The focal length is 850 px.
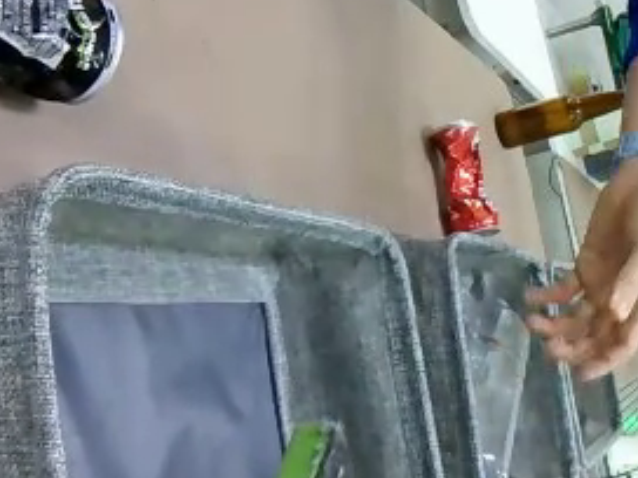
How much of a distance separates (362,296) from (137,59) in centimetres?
19.0

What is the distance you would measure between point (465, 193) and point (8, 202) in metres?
0.64

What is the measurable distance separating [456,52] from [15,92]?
777 millimetres

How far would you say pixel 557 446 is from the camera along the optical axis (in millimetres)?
769

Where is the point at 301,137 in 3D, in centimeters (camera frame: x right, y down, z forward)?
(-1.4, -7.5, 62.8)

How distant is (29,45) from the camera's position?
32.8cm

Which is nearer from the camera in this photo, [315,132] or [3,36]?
[3,36]

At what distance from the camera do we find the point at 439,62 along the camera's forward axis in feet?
3.22

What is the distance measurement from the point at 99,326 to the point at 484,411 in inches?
15.99

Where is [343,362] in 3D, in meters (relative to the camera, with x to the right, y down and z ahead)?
(0.014, 0.074, 0.507)

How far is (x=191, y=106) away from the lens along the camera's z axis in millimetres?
503

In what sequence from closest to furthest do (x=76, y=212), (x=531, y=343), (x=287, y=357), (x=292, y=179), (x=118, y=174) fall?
(x=118, y=174), (x=76, y=212), (x=287, y=357), (x=292, y=179), (x=531, y=343)

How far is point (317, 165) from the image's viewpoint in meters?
0.64

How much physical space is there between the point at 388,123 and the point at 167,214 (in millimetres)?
466

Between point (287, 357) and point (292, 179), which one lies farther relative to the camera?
point (292, 179)

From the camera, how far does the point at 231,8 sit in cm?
56.9

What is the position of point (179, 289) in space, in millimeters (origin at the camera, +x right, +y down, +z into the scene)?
(-73, 26, 440)

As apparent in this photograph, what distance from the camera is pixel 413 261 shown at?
1.827 feet

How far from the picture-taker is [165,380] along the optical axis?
41.9 cm

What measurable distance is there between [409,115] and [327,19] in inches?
6.89

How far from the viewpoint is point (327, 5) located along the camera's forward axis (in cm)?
71.9

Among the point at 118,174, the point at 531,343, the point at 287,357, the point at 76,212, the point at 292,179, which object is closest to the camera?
the point at 118,174

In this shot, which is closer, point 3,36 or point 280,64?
point 3,36
